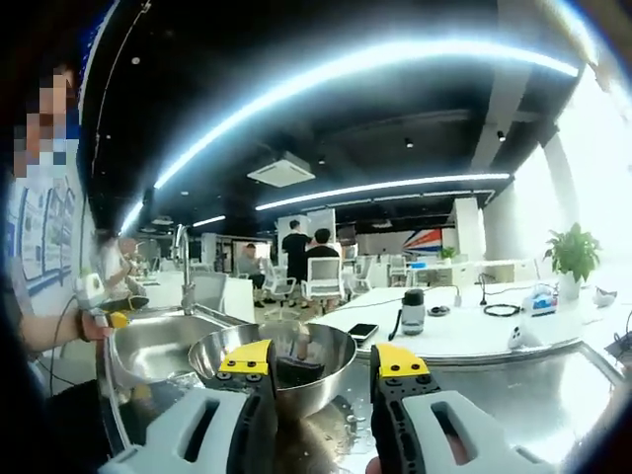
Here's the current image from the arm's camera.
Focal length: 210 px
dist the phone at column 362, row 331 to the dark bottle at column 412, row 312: 0.16 m
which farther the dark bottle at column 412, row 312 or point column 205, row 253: point column 205, row 253
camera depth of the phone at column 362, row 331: 0.59 m
